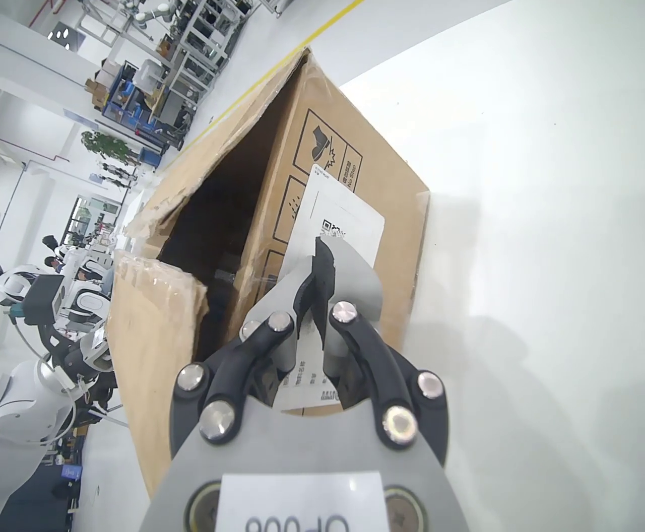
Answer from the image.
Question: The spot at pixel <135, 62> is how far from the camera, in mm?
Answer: 4063mm.

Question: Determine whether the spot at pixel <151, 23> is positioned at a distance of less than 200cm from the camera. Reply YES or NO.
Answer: NO.

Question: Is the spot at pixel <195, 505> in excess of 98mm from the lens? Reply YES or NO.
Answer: NO.

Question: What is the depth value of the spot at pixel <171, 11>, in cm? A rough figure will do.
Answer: 328cm.

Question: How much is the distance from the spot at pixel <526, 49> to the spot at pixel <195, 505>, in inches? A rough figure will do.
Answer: 13in.

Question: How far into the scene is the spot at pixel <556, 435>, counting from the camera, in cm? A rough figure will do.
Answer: 11cm.

